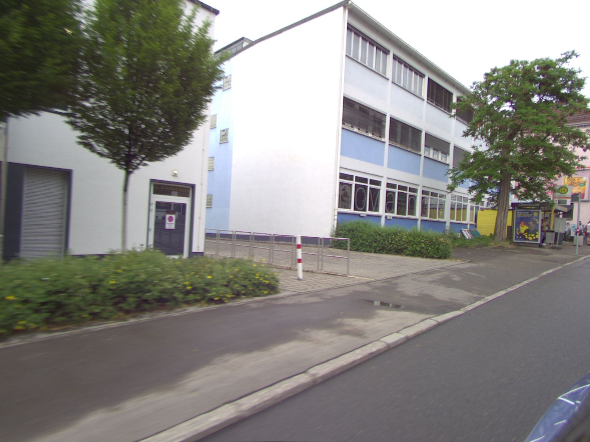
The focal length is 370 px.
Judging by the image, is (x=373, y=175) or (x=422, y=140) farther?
(x=422, y=140)

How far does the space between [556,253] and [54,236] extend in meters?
20.0

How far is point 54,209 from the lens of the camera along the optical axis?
33.0ft

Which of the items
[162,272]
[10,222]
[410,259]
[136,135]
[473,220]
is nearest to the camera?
[162,272]

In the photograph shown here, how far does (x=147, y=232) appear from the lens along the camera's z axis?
11819 mm

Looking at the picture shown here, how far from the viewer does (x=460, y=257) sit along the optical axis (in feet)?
43.1

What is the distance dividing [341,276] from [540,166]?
623 inches

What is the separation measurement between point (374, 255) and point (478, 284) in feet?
16.4

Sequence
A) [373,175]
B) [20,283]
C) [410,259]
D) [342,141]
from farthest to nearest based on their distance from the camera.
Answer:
[373,175]
[342,141]
[410,259]
[20,283]

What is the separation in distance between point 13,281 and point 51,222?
23.6 feet

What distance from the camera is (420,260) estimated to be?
1215 centimetres

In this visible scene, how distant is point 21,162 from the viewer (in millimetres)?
9283

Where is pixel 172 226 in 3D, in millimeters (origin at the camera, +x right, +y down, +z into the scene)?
(-4277, 177, 12604)

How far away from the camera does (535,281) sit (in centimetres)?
938

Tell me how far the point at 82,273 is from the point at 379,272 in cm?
709

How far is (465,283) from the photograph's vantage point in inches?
335

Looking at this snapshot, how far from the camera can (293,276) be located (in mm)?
8970

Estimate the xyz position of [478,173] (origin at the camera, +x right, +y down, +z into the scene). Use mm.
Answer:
(9969, -2486, 20486)

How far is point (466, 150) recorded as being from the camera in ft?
89.7

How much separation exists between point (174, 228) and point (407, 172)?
551 inches

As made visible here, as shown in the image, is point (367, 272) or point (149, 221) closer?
point (367, 272)

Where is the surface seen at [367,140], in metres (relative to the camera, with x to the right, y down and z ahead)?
(3.61, -3.85, 18.44)

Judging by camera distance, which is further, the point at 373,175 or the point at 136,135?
the point at 373,175
